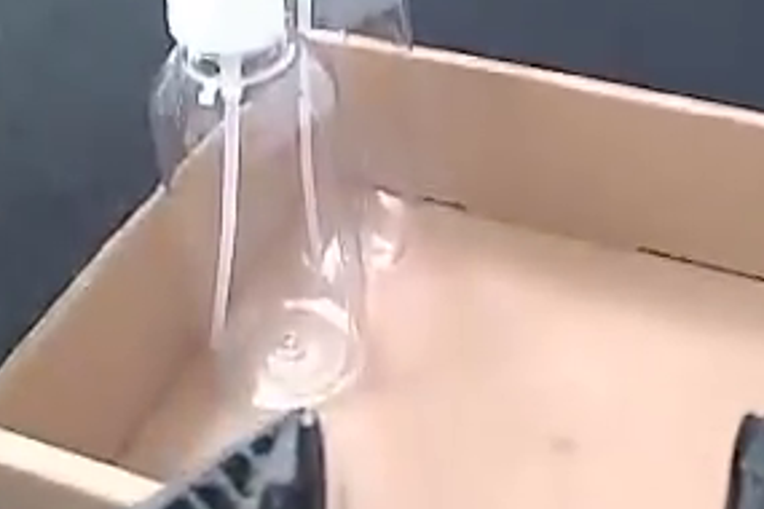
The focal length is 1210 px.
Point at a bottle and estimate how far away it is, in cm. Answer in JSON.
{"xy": [247, 108], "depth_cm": 24.6}
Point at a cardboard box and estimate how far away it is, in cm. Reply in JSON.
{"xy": [623, 277], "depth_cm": 30.9}
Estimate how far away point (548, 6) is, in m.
0.398
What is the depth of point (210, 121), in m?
0.245
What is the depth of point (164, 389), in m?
0.292
